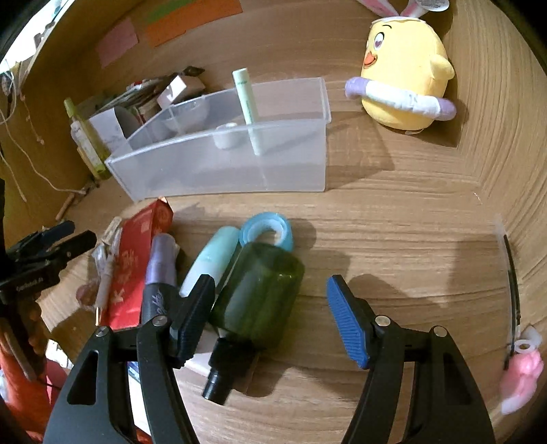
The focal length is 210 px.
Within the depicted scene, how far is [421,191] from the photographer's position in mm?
166

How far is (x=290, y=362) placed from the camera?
10.6 cm

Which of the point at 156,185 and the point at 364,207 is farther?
the point at 156,185

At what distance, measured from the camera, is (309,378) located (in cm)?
9.8

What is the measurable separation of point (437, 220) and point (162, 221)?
25.0 centimetres

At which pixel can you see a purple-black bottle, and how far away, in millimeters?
(159,273), 122 millimeters

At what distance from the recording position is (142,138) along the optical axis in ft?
0.802

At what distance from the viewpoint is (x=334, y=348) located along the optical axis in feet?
0.349

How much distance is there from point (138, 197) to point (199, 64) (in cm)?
29.3

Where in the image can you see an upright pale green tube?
(248, 102)

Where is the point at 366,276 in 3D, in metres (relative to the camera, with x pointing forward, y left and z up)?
(0.131, -0.066, -0.034)

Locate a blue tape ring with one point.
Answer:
[266,229]

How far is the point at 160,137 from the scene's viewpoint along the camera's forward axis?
0.915ft

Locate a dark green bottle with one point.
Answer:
(260, 294)

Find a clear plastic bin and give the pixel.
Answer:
(223, 167)

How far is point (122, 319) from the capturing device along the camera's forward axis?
0.111 metres

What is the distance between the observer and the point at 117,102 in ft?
0.876

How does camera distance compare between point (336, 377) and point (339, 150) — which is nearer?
point (336, 377)

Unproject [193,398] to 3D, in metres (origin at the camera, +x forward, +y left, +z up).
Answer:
(0.097, 0.050, -0.112)

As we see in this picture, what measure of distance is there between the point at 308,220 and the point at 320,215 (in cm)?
1.1

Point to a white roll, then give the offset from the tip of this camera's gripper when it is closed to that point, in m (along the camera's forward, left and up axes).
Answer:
[227, 134], offset (0.025, 0.034, 0.110)

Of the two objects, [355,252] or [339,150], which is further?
[339,150]

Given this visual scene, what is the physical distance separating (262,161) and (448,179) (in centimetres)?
20.5
